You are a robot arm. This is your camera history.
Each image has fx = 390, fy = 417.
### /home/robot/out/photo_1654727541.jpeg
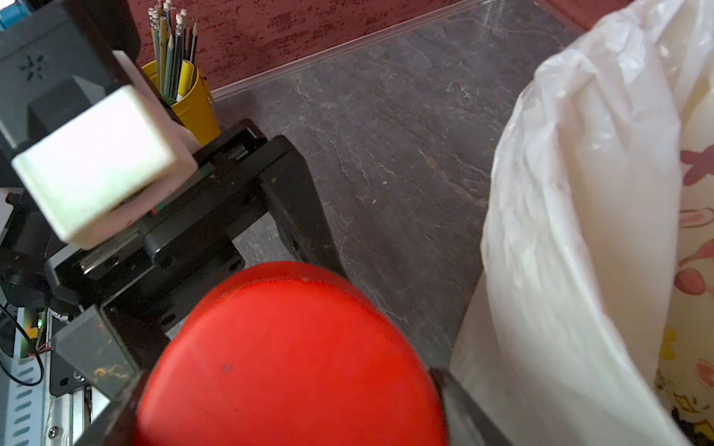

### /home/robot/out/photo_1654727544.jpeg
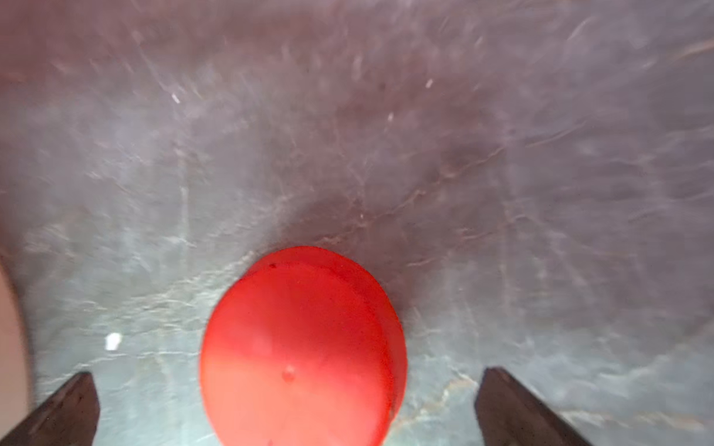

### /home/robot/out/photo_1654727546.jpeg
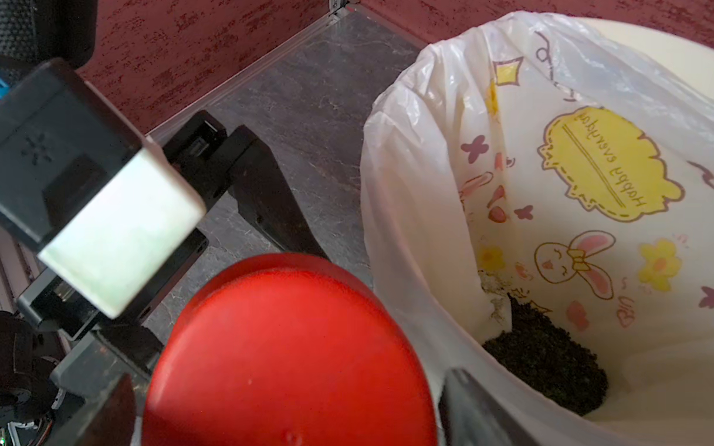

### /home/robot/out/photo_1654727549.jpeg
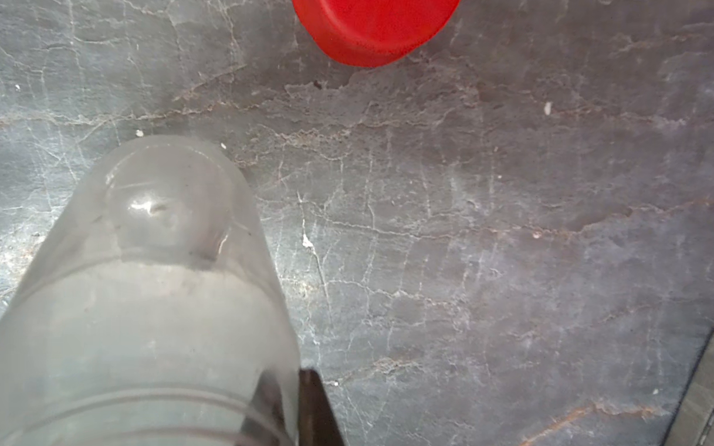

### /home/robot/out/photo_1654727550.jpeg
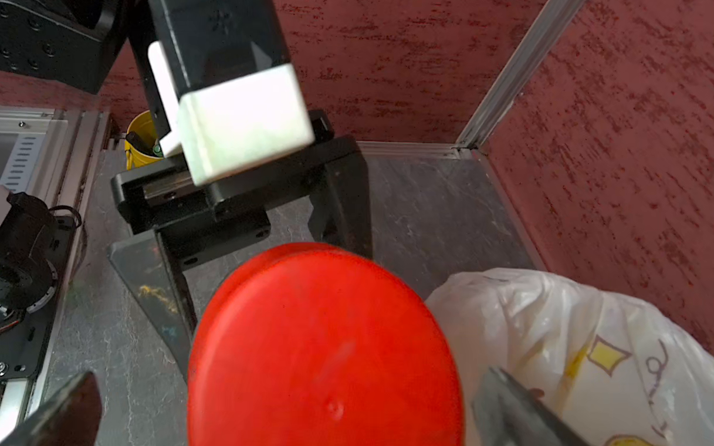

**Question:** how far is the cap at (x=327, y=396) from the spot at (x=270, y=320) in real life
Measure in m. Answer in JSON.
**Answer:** {"value_m": 0.019}

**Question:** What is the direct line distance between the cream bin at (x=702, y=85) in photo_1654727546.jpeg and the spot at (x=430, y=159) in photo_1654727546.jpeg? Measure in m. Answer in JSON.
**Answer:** {"value_m": 0.180}

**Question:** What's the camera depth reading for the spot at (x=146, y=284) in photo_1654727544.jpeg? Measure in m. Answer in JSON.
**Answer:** {"value_m": 0.164}

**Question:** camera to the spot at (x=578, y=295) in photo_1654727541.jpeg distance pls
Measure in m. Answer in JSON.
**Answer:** {"value_m": 0.132}

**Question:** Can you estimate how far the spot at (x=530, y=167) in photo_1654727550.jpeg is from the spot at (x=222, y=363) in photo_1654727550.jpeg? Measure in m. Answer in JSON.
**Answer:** {"value_m": 0.775}

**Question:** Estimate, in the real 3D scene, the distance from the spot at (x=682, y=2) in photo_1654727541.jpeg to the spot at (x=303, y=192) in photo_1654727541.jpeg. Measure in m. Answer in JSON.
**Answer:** {"value_m": 0.181}

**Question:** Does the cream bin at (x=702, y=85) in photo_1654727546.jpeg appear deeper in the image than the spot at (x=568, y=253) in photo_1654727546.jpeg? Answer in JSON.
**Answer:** {"value": false}

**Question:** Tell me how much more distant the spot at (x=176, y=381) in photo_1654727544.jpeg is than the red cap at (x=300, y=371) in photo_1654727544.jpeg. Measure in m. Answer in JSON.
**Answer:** {"value_m": 0.034}

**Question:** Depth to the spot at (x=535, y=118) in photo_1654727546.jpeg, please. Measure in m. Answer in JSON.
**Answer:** {"value_m": 0.321}

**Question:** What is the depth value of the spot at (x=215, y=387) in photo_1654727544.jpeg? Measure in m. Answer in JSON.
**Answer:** {"value_m": 0.130}

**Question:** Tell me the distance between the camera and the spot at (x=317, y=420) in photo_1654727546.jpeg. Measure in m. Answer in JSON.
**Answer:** {"value_m": 0.086}

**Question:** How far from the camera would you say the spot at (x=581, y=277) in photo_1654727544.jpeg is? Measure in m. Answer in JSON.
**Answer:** {"value_m": 0.153}

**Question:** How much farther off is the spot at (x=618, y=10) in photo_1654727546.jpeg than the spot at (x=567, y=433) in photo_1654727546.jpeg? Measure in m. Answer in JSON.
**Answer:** {"value_m": 0.317}

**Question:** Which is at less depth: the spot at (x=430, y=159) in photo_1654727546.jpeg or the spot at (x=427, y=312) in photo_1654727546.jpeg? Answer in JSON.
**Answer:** {"value": "spot at (x=427, y=312) in photo_1654727546.jpeg"}

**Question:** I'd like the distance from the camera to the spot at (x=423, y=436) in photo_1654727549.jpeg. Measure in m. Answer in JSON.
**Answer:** {"value_m": 0.264}

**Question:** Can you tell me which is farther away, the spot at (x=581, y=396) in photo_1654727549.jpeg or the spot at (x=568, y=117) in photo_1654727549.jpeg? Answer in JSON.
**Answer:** {"value": "spot at (x=581, y=396) in photo_1654727549.jpeg"}

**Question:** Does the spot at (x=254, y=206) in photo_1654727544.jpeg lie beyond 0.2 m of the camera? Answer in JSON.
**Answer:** {"value": false}

